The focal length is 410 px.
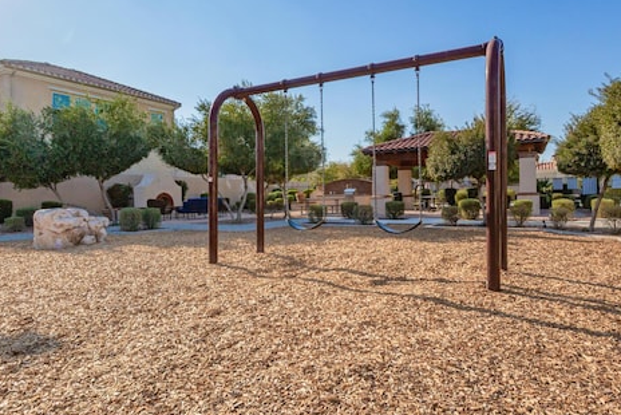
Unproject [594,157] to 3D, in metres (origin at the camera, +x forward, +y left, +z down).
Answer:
(11.19, -7.72, -1.37)

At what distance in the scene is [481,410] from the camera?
2.35 metres

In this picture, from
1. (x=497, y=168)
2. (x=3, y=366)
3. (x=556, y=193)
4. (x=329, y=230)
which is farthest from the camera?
(x=556, y=193)

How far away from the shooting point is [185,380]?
9.17ft

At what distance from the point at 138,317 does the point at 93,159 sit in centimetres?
1153

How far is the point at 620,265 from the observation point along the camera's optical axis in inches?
247

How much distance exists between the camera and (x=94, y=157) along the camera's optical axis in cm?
1390

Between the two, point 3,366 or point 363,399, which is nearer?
point 363,399

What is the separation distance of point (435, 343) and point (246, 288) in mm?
2670

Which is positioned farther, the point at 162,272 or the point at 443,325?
the point at 162,272

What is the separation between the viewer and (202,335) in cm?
365

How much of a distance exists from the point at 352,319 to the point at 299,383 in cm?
136

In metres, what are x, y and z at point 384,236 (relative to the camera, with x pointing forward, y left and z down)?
(10.52, -1.88, 0.72)

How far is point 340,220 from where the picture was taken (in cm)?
1578

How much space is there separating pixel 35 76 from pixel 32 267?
15.1m

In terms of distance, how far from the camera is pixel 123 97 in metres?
15.5

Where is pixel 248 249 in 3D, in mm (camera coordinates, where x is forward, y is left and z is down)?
(8594, 1284, 864)

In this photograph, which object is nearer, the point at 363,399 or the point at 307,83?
the point at 363,399

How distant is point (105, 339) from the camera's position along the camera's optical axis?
3637 millimetres

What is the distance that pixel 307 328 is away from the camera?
3757 millimetres

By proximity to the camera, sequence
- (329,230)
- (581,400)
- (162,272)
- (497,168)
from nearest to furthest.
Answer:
(581,400) → (497,168) → (162,272) → (329,230)

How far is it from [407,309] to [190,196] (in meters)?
21.9

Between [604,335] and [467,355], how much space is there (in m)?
1.31
